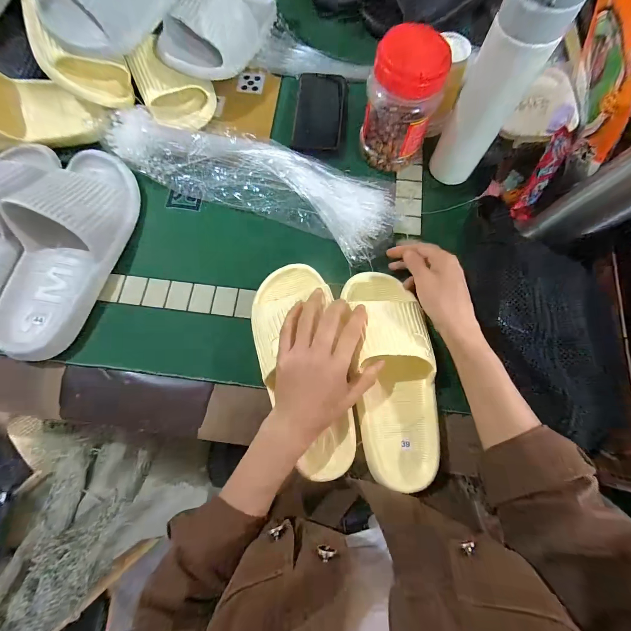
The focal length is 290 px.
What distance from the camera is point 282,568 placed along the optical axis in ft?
0.741

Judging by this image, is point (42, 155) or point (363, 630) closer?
point (363, 630)

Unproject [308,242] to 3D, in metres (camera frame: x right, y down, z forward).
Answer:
(-0.010, -0.106, 0.427)

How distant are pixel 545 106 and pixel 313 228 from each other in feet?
1.170

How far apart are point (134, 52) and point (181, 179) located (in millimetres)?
188

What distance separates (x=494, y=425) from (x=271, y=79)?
0.608 meters

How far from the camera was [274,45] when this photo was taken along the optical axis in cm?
50.5

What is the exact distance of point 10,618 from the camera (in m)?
0.352

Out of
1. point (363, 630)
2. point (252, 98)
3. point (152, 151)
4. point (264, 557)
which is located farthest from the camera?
point (252, 98)

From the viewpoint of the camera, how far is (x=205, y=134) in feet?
1.397

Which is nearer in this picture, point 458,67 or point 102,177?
point 458,67

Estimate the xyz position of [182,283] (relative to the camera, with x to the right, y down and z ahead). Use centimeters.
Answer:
(-18.1, -4.3, 40.1)

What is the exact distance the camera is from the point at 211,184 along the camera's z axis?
436 mm

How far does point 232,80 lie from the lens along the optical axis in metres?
0.496

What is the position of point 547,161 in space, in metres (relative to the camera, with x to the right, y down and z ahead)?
(0.314, -0.208, 0.392)

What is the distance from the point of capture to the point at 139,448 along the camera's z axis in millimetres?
473

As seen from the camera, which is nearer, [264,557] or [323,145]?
[264,557]

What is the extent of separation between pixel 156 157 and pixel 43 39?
0.671 ft

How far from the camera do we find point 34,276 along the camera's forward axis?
0.374 meters

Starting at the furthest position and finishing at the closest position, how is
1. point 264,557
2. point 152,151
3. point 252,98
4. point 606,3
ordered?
point 252,98, point 152,151, point 606,3, point 264,557

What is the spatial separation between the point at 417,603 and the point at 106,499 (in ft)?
1.477

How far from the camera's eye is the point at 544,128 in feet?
1.332

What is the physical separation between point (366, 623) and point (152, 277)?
0.421 meters
